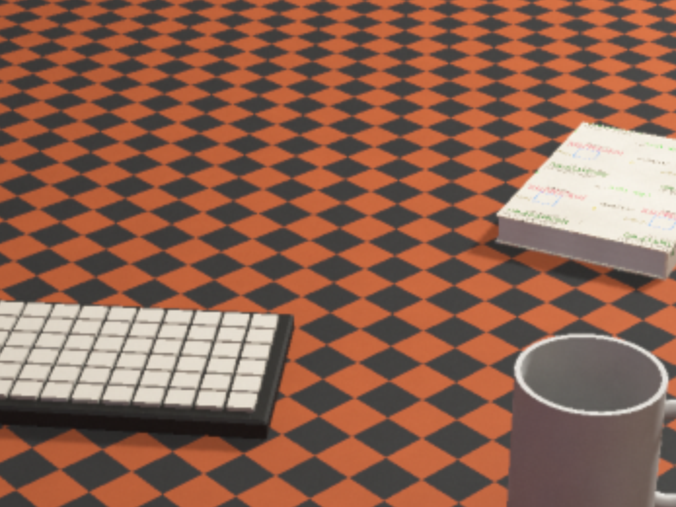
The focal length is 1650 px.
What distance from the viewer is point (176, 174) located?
131.6 cm

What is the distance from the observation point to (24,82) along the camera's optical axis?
58.55 inches

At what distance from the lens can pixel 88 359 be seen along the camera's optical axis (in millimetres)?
1036

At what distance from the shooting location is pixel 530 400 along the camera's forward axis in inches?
33.19

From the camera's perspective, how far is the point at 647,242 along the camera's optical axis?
45.76 inches

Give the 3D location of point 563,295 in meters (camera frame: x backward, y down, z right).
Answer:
(-1.142, 0.029, 0.156)

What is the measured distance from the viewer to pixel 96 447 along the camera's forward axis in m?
0.981

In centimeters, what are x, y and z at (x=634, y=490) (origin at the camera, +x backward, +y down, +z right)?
(-85.5, 12.3, 15.3)

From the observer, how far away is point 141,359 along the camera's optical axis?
1.036 metres

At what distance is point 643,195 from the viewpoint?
122.8 centimetres

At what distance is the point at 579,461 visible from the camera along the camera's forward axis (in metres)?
0.840

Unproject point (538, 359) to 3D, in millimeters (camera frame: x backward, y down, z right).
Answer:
(-889, 57, 108)
